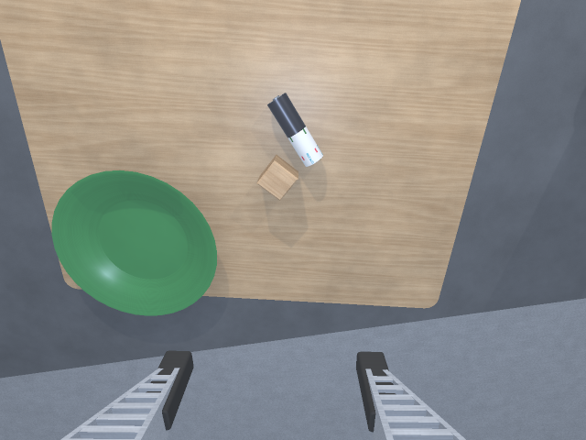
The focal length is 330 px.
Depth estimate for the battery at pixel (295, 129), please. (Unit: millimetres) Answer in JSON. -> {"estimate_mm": 313}
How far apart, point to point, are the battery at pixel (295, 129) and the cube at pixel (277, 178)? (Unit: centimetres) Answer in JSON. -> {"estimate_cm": 4.9}
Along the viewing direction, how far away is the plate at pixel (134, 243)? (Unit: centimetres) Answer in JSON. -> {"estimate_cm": 38.4}
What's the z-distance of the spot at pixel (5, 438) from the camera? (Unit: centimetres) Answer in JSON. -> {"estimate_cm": 201.7}
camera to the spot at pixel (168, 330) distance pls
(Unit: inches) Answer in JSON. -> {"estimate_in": 17.4}
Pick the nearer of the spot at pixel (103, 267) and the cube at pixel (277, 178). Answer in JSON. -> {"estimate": "cube at pixel (277, 178)"}
